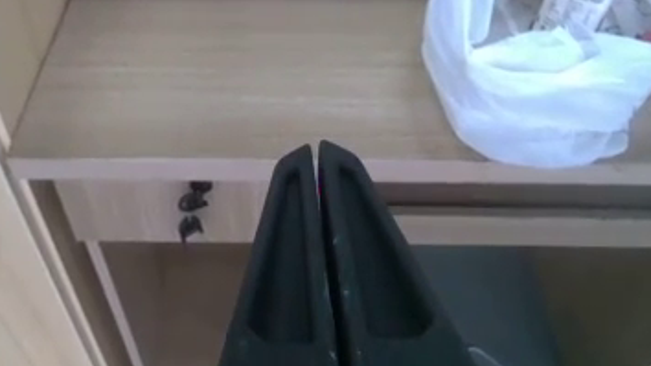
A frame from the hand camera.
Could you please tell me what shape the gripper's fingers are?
The fingers are long and taper toward their tips.
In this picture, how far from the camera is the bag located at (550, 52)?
I'd estimate 47.3 centimeters.
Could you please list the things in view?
Gripper, wooden shelf, drawer, keys, plastic bag
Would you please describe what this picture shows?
A black gripper points toward a light wooden shelf unit with a white plastic bag on top and keys hanging from a lock below.
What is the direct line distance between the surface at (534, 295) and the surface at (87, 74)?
About 91.4 centimeters apart.
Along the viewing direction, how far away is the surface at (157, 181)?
Roughly 51.0 centimeters from the viewpoint.
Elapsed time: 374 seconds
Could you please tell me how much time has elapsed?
The elapsed time is 374 seconds.
